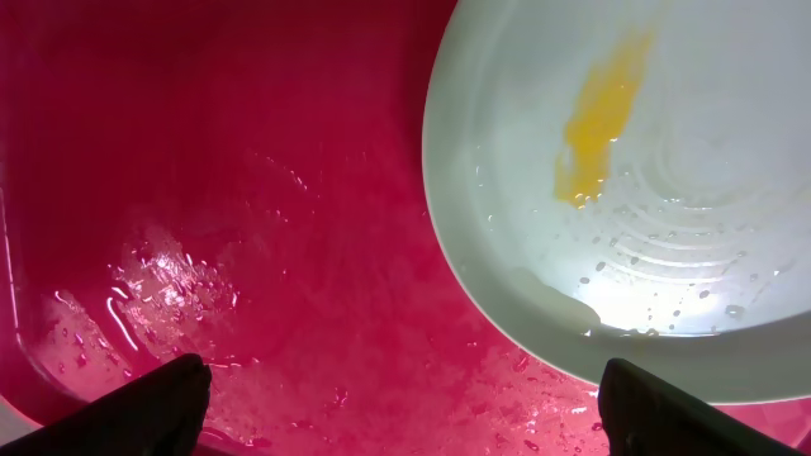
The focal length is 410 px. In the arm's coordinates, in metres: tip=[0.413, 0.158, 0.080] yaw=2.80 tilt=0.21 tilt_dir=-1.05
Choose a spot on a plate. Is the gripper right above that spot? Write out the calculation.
Plate: pixel (672, 255)
Going straight down, the gripper lands at: (434, 253)
Error right in the image ≈ 0.089 m
Error up in the image ≈ 0.006 m
Image right, in the arm's axes = (cos(yaw), sin(yaw)) = (cos(2.80), sin(2.80)) = (-0.942, 0.335)
Image up, in the arm's axes = (-sin(yaw), cos(yaw)) = (-0.335, -0.942)
Move = error right × image right + error up × image up = 0.089 × (-0.942, 0.335) + 0.006 × (-0.335, -0.942) = (-0.086, 0.024) m
Goal = tip + move = (0.413, 0.158) + (-0.086, 0.024) = (0.327, 0.182) m
Distance to move = √((-0.086)² + 0.024²) = 0.089 m
Lined up (within 0.02 m)? 0.089 ≥ 0.02, so no
